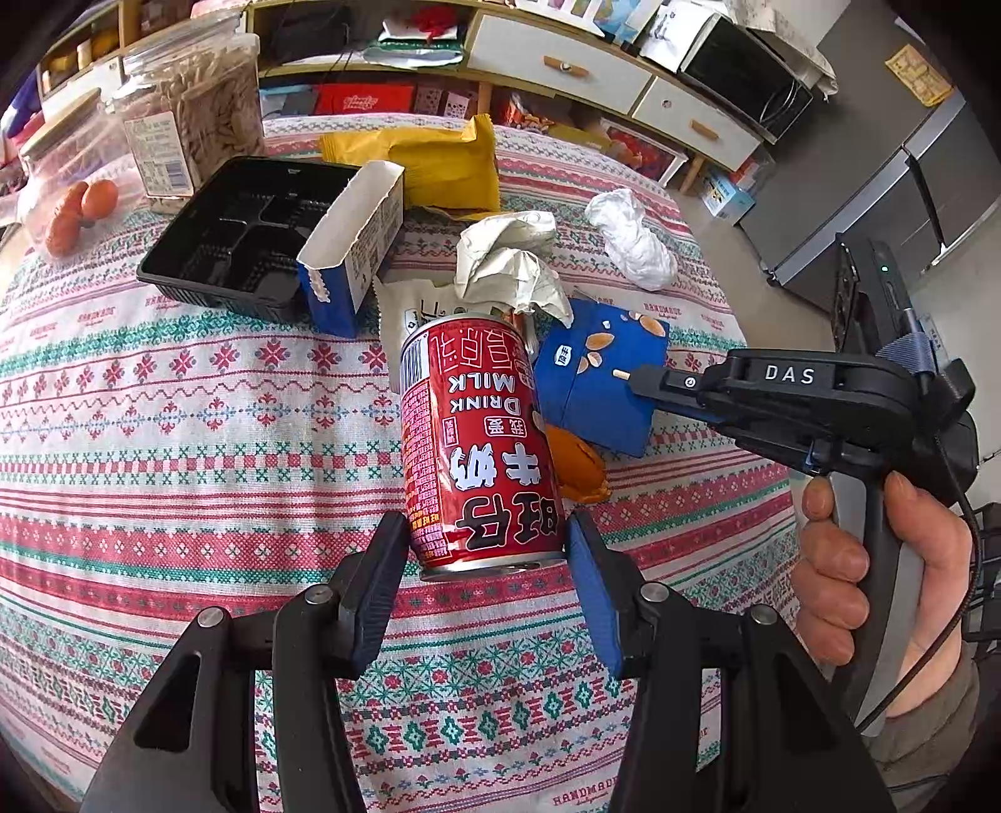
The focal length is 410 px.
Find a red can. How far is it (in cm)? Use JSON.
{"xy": [485, 506], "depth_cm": 9.8}
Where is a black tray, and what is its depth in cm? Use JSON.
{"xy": [244, 275], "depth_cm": 19.1}
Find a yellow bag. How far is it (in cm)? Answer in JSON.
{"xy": [450, 165], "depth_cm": 22.4}
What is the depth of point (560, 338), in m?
0.221
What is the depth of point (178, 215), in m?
0.166
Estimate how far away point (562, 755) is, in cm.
15.7
